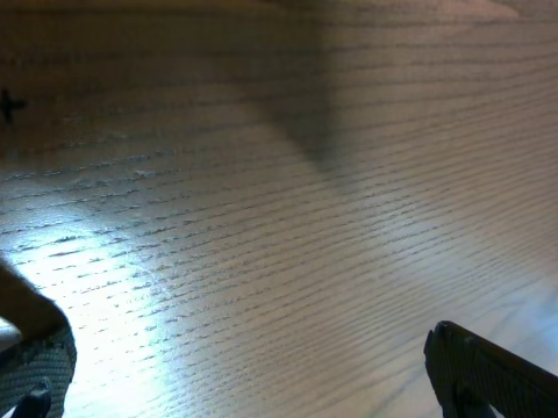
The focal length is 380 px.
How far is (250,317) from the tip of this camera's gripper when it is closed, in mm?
33

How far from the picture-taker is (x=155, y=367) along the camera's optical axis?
11.3 centimetres

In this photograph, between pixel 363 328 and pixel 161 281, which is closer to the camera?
pixel 161 281

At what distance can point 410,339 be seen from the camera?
8.07 inches

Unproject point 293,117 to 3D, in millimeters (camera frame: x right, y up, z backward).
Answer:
(4, 25, -104)

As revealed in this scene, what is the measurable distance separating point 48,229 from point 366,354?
15.5cm

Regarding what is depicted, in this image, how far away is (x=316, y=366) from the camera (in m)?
0.163

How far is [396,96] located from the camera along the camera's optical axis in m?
0.124

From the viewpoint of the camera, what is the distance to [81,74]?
0.072 m

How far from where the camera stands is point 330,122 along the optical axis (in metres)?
0.113

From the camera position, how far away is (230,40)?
0.282 ft

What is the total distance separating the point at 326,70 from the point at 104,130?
2.38 inches

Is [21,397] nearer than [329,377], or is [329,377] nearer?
[21,397]

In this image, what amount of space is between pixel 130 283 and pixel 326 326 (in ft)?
0.286

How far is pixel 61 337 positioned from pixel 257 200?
61 millimetres

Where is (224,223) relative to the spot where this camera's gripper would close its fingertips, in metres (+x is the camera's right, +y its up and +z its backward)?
(-0.007, 0.030, -0.011)

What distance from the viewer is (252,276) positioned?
12.0 cm

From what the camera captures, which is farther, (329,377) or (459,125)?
(329,377)

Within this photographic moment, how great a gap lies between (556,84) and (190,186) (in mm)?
177

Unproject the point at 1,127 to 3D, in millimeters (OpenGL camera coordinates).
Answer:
(-53, 16, -67)

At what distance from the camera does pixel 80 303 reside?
9.1cm

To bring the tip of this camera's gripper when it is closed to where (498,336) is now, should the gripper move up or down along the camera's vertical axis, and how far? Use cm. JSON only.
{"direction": "down", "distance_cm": 5.9}

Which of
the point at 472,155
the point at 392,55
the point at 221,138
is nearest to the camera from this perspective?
the point at 221,138

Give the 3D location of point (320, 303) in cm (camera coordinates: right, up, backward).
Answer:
(1.6, -3.6, -14.6)

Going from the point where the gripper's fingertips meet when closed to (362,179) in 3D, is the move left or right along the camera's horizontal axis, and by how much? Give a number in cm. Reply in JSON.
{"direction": "right", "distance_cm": 3.6}

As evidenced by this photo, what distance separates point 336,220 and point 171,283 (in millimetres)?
60

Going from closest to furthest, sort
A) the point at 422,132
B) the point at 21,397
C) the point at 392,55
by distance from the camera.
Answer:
the point at 21,397 < the point at 392,55 < the point at 422,132
